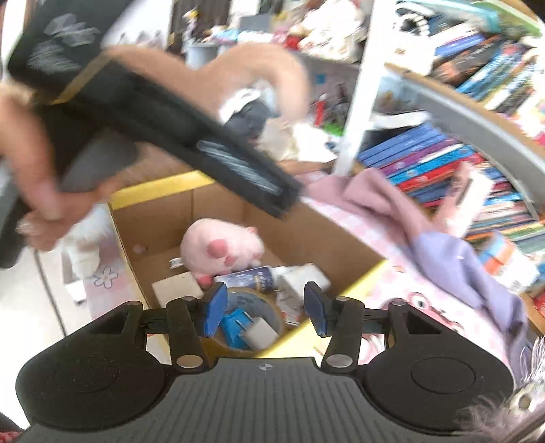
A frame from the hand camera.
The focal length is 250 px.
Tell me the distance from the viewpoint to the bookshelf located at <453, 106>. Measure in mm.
approx. 423 mm
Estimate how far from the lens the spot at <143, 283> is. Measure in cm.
approx. 30.2 cm
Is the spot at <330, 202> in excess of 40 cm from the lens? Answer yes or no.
yes
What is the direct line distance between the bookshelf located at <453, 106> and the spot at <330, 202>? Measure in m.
approx. 0.397 m
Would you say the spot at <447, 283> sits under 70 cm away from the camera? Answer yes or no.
yes
